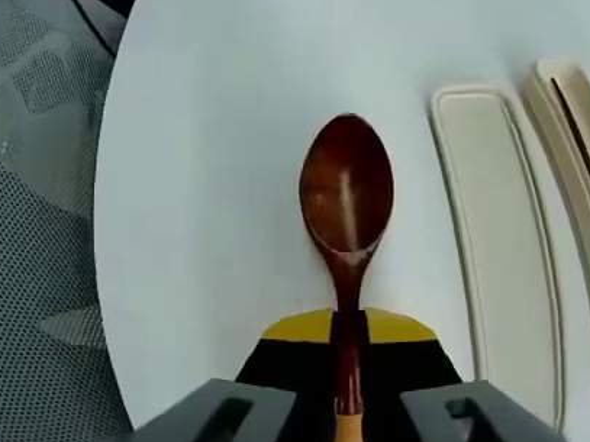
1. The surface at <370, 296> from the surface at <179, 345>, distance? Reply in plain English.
It's about 0.102 m.
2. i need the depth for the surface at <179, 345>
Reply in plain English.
About 0.146 m.
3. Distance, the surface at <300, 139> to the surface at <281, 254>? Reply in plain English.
Close to 0.061 m.
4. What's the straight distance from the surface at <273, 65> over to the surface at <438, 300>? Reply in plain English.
My estimate is 0.163 m.
